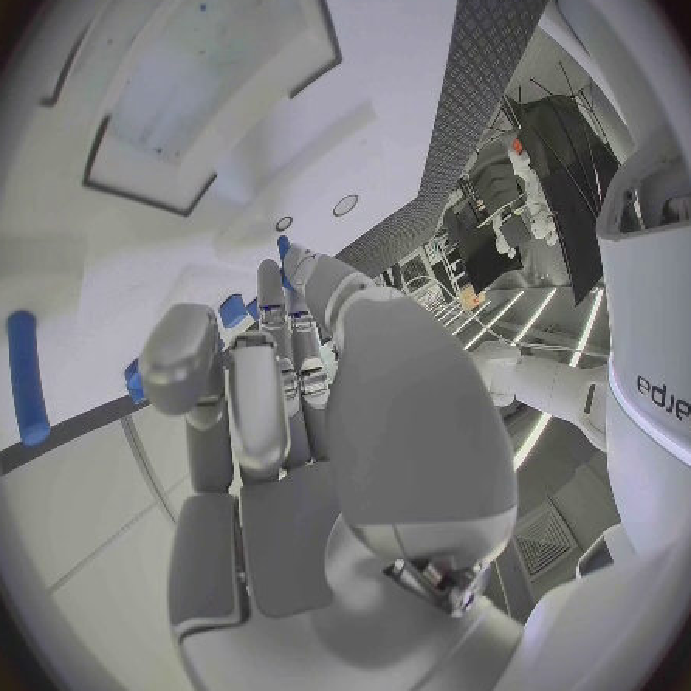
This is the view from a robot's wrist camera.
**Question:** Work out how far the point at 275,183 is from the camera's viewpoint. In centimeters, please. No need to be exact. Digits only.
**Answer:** 9

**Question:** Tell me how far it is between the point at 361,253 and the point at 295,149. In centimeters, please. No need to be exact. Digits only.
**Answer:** 24

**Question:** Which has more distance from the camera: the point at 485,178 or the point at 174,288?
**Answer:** point at 485,178

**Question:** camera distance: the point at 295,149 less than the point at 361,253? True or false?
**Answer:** true

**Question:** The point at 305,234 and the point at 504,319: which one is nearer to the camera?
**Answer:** point at 305,234

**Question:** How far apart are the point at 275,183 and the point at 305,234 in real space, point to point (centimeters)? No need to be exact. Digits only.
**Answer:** 6

